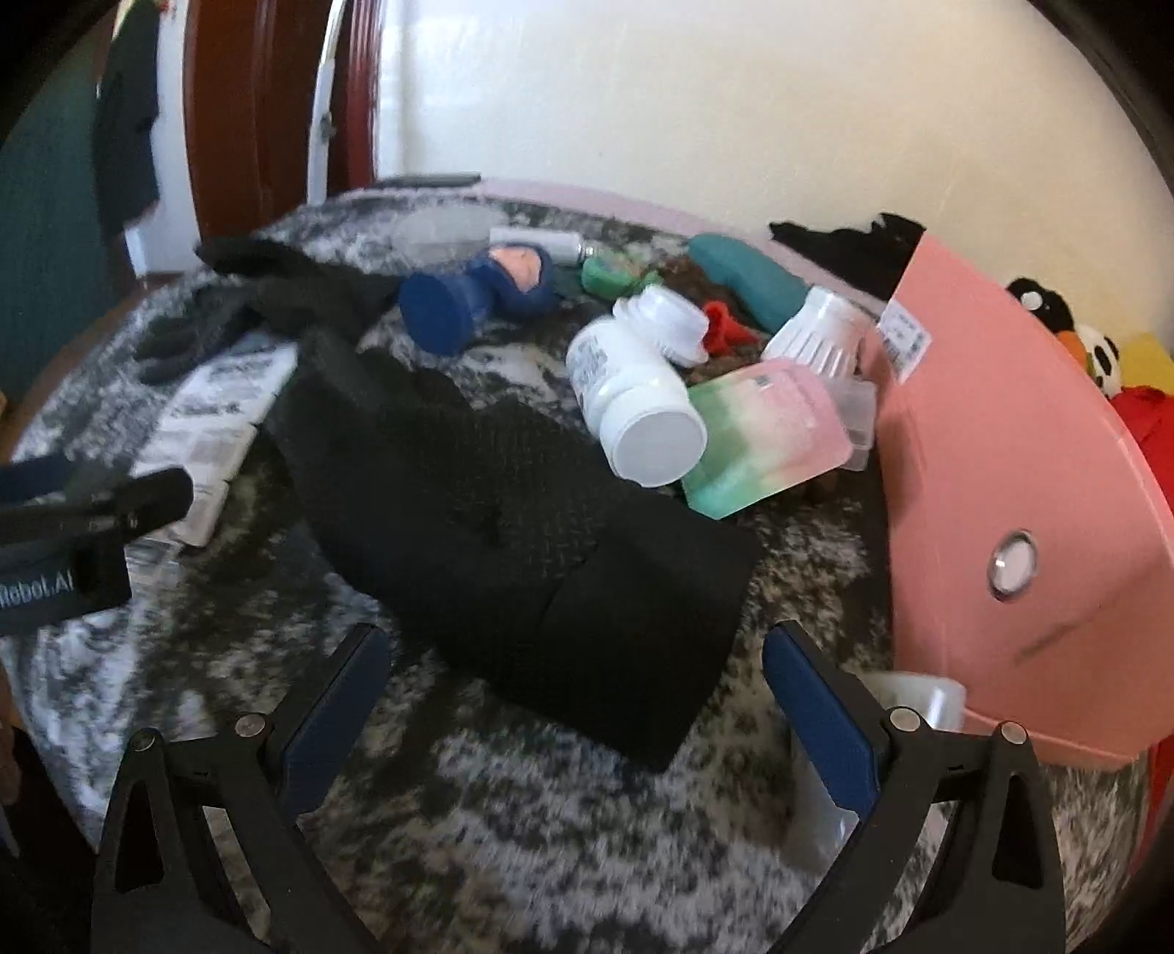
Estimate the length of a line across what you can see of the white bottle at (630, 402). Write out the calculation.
Physical size: about 4.3 cm
Edges: (588, 428), (678, 375)
Apparent size = sqrt((678 - 588)^2 + (428 - 375)^2) = 104 px
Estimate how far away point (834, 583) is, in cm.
17.8
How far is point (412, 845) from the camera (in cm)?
9.9
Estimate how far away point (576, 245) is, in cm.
32.3
